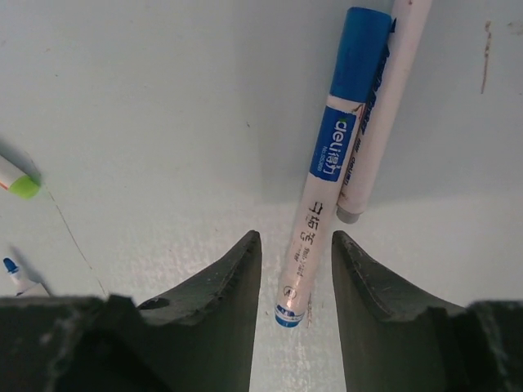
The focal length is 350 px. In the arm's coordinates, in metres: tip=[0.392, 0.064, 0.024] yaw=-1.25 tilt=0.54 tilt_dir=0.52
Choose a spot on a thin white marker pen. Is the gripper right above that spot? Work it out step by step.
Thin white marker pen: at (408, 20)
Spot straight below the gripper: (296, 233)
Error right in the image ≈ 0.040 m
Error up in the image ≈ 0.083 m
Image right, in the arm's axes = (cos(yaw), sin(yaw)) = (cos(-1.25), sin(-1.25)) = (0.315, -0.949)
Image up, in the arm's axes = (-sin(yaw), cos(yaw)) = (0.949, 0.315)
Move = error right × image right + error up × image up = 0.040 × (0.315, -0.949) + 0.083 × (0.949, 0.315) = (0.091, -0.012) m
Target = tip + move = (0.392, 0.064) + (0.091, -0.012) = (0.483, 0.052) m
Distance to move = √(0.091² + (-0.012)²) = 0.092 m
Lined up (within 0.02 m)? 0.092 ≥ 0.02, so no
